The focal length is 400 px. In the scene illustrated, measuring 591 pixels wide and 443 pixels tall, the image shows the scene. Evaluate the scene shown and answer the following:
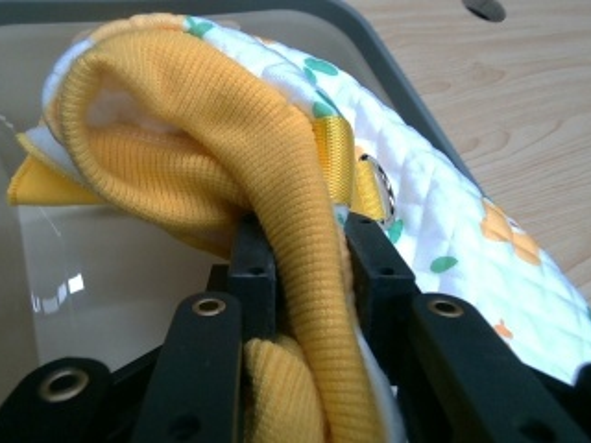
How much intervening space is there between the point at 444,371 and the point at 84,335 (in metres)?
0.17

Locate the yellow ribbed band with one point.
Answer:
(242, 139)

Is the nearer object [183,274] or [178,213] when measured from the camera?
[178,213]

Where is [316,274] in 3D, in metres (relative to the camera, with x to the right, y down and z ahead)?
(0.004, 0.011, 0.081)

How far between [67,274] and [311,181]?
0.524 ft

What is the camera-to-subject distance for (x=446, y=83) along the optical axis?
1.129ft

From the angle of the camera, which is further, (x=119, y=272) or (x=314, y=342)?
(x=119, y=272)

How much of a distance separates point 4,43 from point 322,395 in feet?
0.60

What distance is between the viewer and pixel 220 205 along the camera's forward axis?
97 mm

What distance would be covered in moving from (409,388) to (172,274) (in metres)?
0.15

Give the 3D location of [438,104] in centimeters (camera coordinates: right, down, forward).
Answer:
(11.4, -9.4, 33.0)

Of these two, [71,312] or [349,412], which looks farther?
[71,312]

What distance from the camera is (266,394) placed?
0.222 ft

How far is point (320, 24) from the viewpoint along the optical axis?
0.21m

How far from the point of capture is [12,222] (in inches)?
7.20

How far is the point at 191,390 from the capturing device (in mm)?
53

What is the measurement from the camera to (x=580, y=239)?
0.30 meters

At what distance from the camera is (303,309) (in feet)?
0.27
